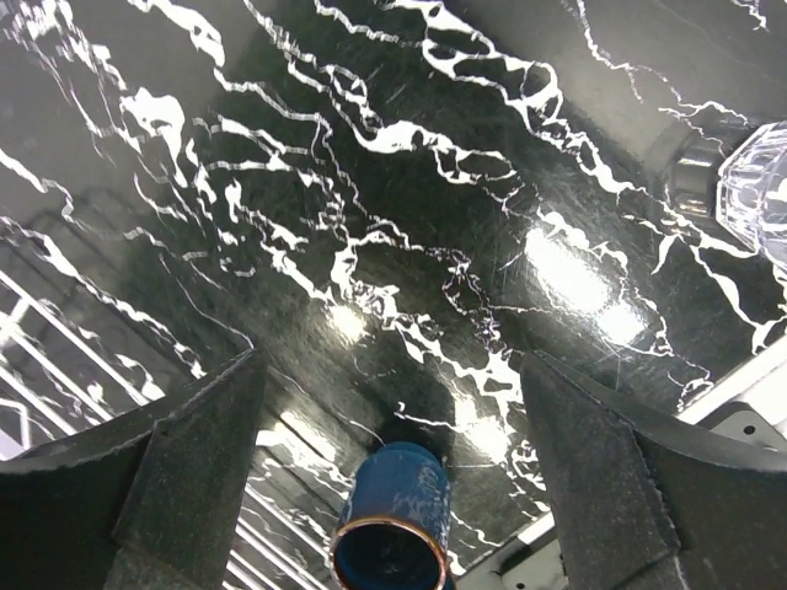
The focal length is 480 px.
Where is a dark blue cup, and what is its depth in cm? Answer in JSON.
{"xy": [389, 546], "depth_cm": 29.4}
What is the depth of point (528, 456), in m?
0.312
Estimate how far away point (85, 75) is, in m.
0.279
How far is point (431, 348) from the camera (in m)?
0.298
